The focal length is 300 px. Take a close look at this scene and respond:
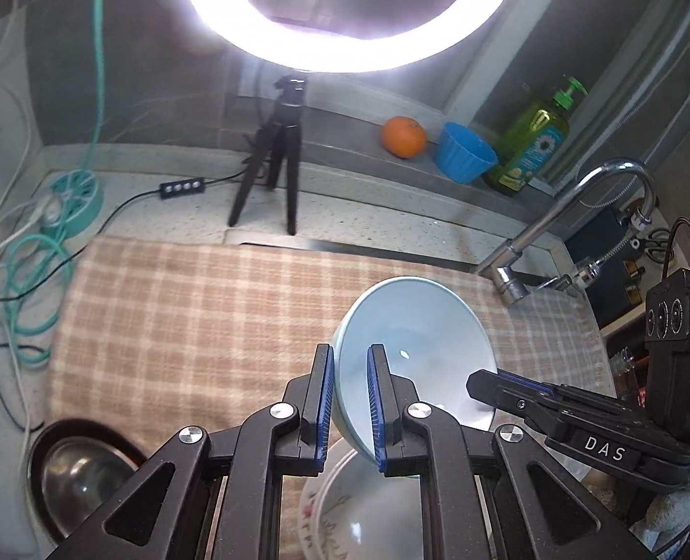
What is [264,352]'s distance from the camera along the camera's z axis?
27.9 centimetres

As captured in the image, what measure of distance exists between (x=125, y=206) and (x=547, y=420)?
0.497 metres

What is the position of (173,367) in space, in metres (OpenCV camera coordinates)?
(-0.161, 0.082, 0.239)

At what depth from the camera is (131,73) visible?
0.243m

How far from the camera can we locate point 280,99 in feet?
0.844

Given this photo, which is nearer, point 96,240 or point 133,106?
point 96,240

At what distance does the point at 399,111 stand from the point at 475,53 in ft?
0.617

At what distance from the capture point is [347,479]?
21.0 cm

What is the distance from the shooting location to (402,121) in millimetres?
407

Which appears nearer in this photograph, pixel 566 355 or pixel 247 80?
pixel 247 80

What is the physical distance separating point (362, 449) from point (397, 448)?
0.196 ft

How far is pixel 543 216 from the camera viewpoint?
34.0 cm

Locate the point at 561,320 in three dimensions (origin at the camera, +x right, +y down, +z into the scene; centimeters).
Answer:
(42.5, 8.2, 47.7)

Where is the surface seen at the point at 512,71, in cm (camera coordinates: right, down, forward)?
(30.8, -38.6, 39.0)

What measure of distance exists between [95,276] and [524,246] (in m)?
0.557

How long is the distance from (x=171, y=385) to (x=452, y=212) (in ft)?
1.682

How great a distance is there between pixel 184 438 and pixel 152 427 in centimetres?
20.9

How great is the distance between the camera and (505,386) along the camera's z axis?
0.151 meters

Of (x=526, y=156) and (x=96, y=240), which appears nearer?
(x=96, y=240)

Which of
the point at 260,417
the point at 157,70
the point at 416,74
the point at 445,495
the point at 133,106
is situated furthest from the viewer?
the point at 416,74

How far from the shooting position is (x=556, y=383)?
1.274 feet

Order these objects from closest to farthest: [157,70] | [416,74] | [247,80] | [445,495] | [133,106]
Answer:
[445,495] < [157,70] < [133,106] < [247,80] < [416,74]

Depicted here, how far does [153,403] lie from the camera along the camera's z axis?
215 mm
